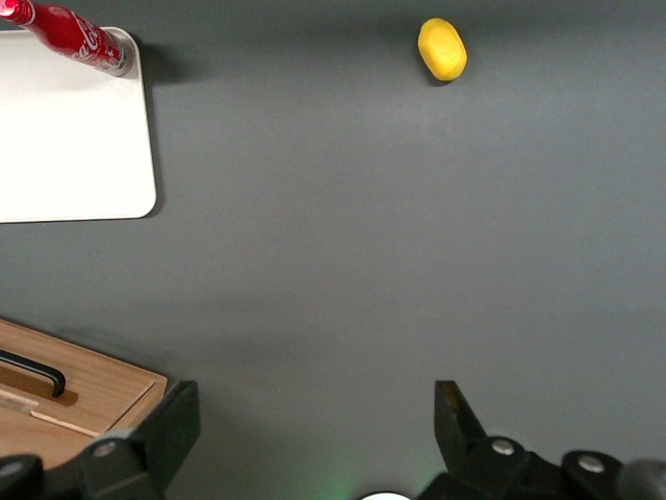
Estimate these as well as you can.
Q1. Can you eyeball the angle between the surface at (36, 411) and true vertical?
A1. 10°

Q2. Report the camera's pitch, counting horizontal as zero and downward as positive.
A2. 79°

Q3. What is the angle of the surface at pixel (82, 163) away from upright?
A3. 89°

